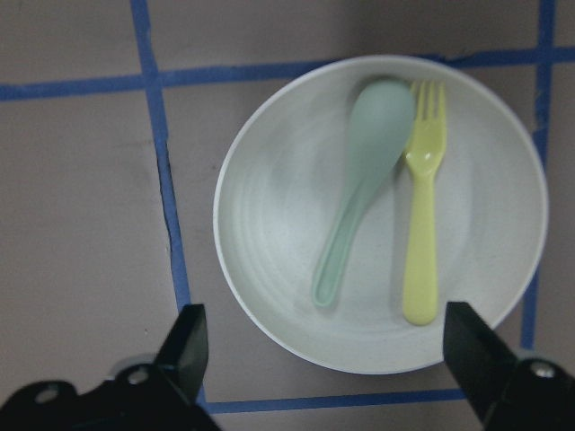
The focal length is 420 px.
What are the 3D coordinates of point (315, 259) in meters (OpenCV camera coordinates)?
(0.014, 0.030, 0.283)

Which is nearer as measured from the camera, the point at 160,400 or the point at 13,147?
the point at 160,400

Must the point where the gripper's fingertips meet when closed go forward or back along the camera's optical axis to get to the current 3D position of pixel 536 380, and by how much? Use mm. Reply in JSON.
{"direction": "back", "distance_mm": 63}

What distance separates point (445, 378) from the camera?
0.31 meters

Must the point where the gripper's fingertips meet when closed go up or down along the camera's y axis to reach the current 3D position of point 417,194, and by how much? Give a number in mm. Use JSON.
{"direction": "up", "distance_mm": 51}

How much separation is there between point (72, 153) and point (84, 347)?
13.8 centimetres

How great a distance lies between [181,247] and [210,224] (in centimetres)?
2.6

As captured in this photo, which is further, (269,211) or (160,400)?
(269,211)

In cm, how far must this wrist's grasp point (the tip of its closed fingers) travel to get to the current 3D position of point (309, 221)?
12.2

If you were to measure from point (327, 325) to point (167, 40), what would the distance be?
0.693 feet

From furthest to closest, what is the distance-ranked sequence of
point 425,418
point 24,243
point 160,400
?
point 425,418
point 24,243
point 160,400

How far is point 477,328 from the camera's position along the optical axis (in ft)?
0.41

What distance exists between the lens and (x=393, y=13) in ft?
0.81

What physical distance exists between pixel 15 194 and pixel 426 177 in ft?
0.86

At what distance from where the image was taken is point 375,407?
1.037 ft

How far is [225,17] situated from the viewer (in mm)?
245

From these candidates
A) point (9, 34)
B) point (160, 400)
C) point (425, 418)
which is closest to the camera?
point (160, 400)

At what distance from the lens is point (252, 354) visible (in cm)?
30.3

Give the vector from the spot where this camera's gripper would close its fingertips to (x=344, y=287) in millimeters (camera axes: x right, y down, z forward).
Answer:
(23, 12, 130)

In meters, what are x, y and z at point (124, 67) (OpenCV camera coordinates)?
(-0.102, -0.088, 0.251)

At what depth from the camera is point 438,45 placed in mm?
250

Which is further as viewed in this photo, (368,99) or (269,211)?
(269,211)

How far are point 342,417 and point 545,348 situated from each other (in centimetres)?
15.7

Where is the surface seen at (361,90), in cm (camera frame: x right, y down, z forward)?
(4.0, -7.4, 25.1)

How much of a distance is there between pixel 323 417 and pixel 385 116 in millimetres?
225

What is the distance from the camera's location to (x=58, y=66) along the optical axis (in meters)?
0.25

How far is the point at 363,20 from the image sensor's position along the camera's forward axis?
24.6cm
